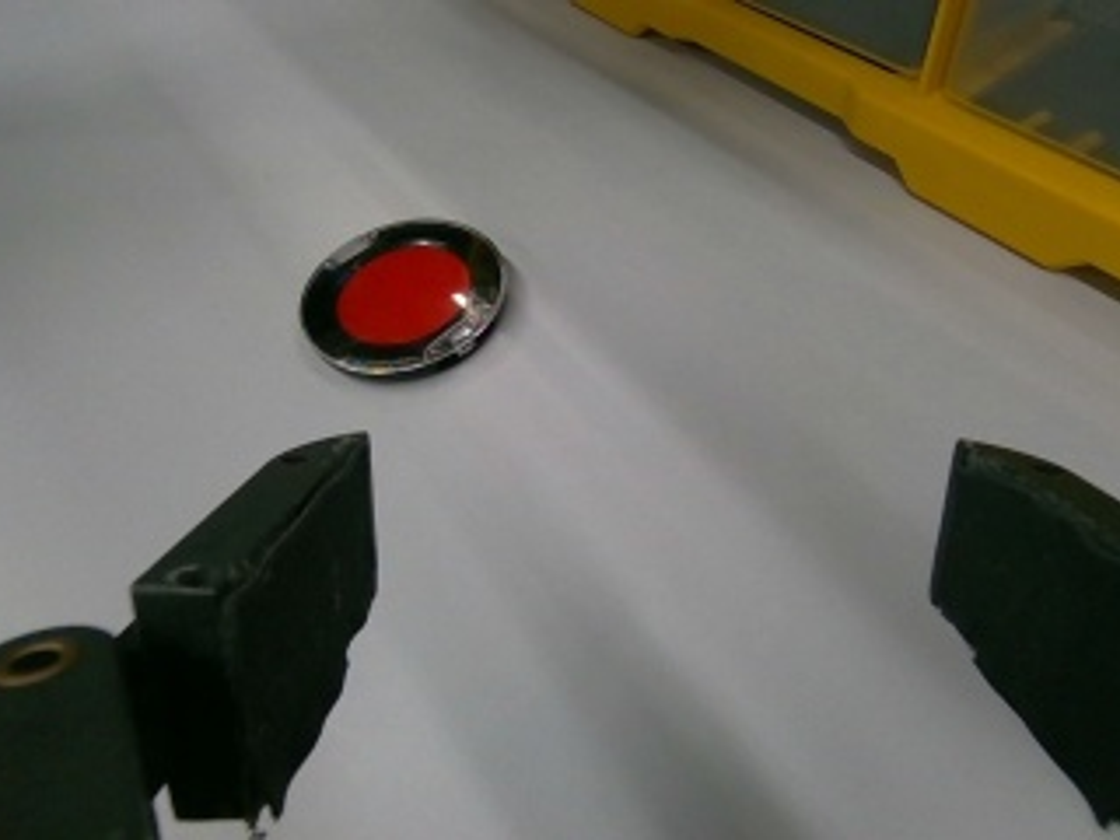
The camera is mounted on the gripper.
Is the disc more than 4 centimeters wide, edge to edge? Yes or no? yes
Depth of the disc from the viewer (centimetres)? 22.9 centimeters
